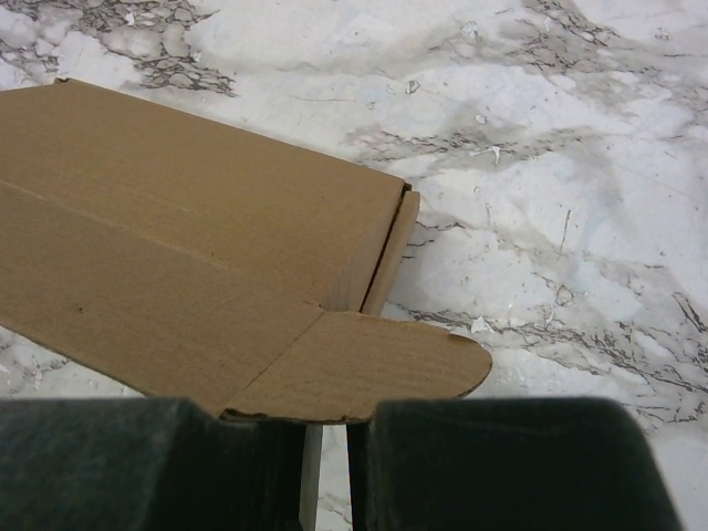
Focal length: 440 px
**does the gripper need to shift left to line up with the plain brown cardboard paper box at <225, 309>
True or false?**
True

